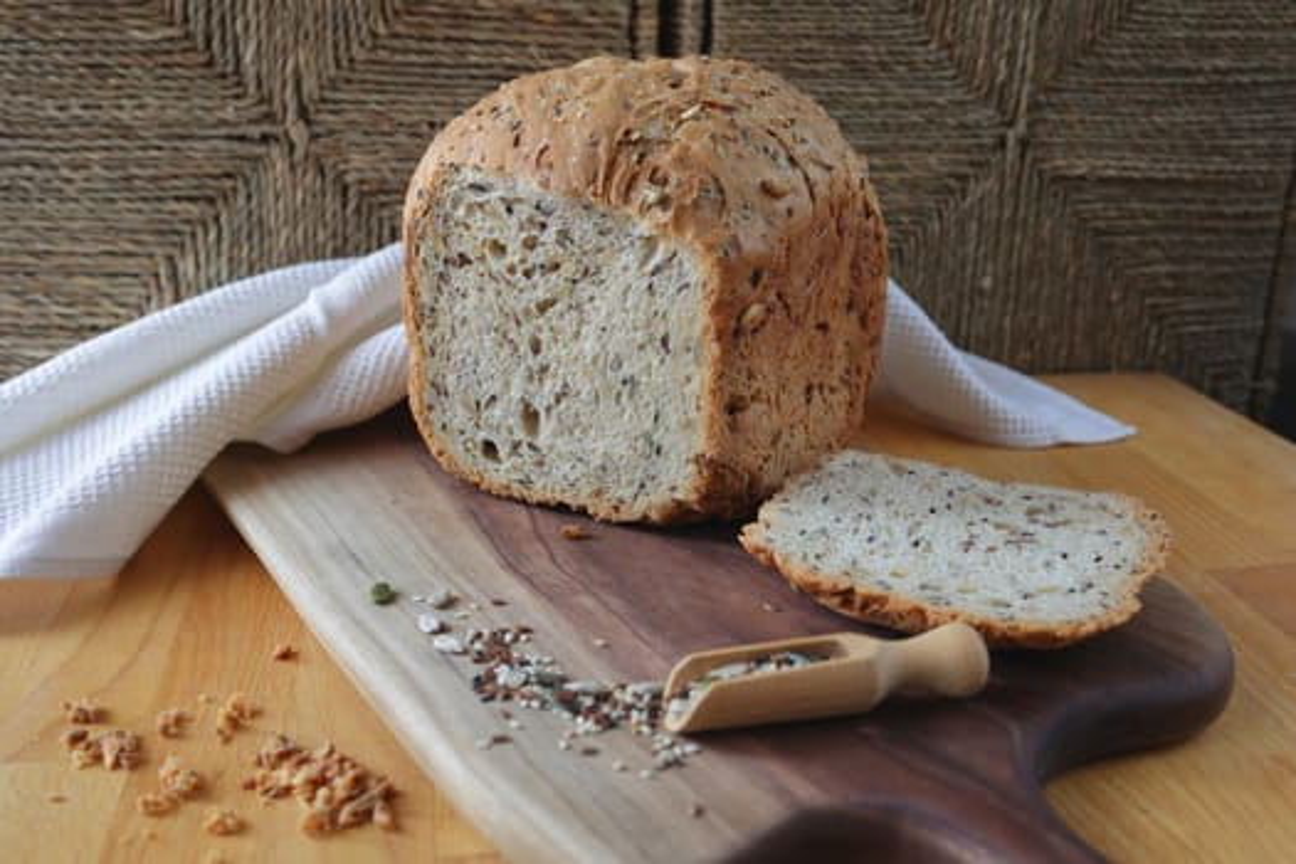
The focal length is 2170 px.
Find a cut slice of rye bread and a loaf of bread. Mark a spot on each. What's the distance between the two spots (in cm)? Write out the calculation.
Cut slice of rye bread: at (959, 549), depth ~ 69.6 cm
Loaf of bread: at (643, 290), depth ~ 73.2 cm
Difference across the image ~ 13.3 cm
Depth difference = 73.2 - 69.6 = 3.6 cm
Distance = sqrt(difference across the image**2 + depth difference**2) = sqrt(13.3**2 + 3.6**2) = 13.8 cm
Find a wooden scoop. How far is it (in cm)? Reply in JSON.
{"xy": [825, 677], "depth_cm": 61.5}
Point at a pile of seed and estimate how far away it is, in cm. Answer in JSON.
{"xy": [564, 694], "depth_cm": 63.3}
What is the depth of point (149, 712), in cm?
66.2
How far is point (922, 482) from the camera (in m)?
0.750
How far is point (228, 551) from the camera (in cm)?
78.3
